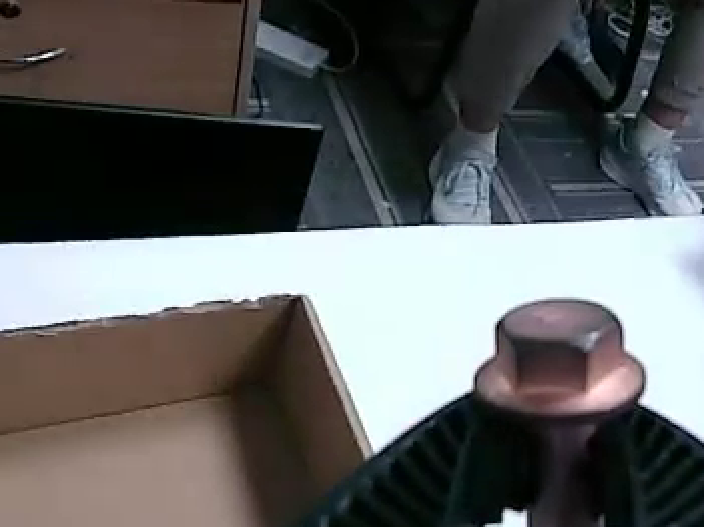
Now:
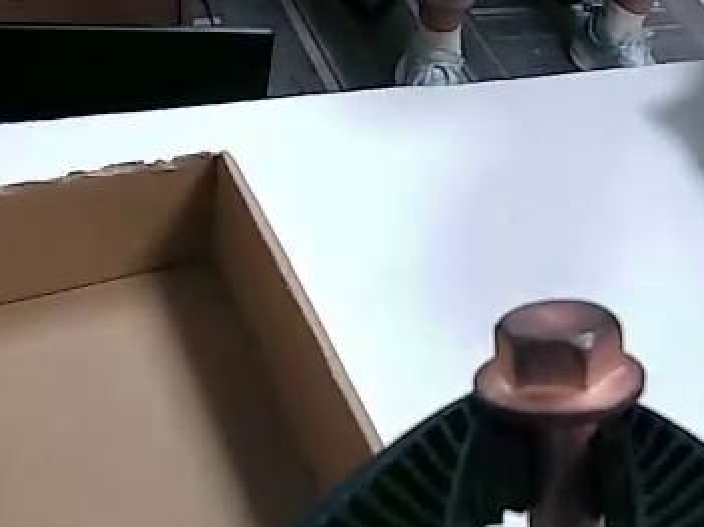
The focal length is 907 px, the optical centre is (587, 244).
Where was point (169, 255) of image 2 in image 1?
[237, 382]
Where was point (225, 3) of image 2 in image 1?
[275, 84]
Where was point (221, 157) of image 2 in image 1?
[300, 298]
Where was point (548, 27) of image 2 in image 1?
[581, 132]
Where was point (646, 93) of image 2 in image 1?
[681, 242]
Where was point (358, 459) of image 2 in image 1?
out of view
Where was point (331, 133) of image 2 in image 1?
[391, 266]
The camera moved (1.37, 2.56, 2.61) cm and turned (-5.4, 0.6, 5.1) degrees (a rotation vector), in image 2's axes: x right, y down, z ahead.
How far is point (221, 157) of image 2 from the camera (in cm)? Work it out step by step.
Same point in image 1: (300, 298)
Lens distortion: small
Without the rotation = (300, 298) rotated by (5.4, -0.6, -5.1) degrees = (292, 238)
Shift in y = 238 - 157 = 81 px
Pixels from centre = 238 - 244 = -6 px
Depth = (focal length * move down - pixels from centre * move ahead) / shift = (907 * 2.56 - (-6) * 2.61) / 81 = (2321.92 - (-15.66)) / 81 = 2337.58 / 81 = 28.9 cm
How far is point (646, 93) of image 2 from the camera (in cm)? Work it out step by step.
Same point in image 1: (681, 242)
Lens distortion: small
Without the rotation = (681, 242) rotated by (5.4, -0.6, -5.1) degrees = (668, 148)
Shift in y = 148 - 93 = 55 px
Pixels from centre = 148 - 244 = -96 px
Depth = (focal length * move down - pixels from centre * move ahead) / shift = (907 * 2.56 - (-96) * 2.61) / 55 = (2321.92 - (-250.56)) / 55 = 2572.48 / 55 = 46.8 cm
